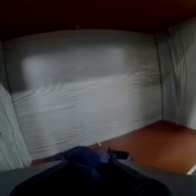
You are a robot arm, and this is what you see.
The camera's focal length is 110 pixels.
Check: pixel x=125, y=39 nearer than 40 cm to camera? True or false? True.
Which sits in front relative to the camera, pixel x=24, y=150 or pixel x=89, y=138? Pixel x=24, y=150.
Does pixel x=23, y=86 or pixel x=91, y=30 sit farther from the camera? Pixel x=91, y=30.
